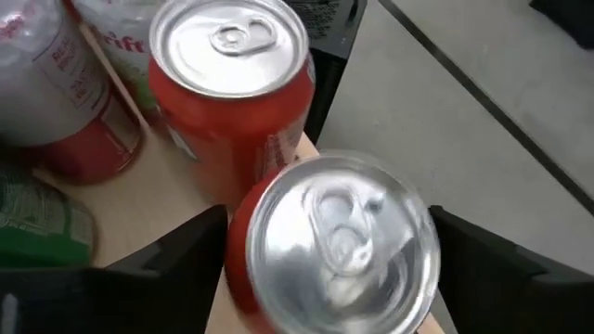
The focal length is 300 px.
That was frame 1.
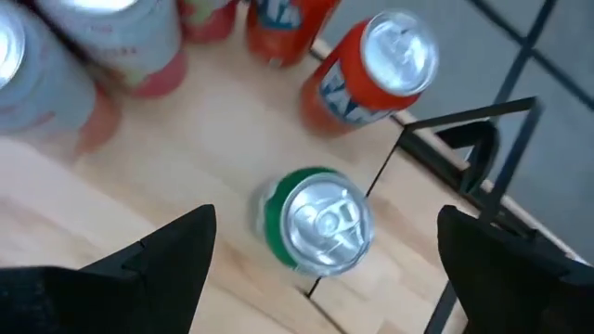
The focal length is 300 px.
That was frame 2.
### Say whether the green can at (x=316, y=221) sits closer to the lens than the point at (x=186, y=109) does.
Yes

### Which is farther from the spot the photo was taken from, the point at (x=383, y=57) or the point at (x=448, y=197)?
point at (x=448, y=197)

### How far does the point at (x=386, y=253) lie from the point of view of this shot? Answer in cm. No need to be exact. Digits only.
34

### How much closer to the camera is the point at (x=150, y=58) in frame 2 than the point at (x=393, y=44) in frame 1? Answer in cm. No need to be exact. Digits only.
137

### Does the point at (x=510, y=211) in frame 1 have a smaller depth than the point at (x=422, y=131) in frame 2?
No

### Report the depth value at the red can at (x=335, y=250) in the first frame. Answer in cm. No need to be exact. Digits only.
8

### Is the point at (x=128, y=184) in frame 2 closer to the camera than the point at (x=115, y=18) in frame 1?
No

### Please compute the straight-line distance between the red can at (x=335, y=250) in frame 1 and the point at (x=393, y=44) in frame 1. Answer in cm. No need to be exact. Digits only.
169

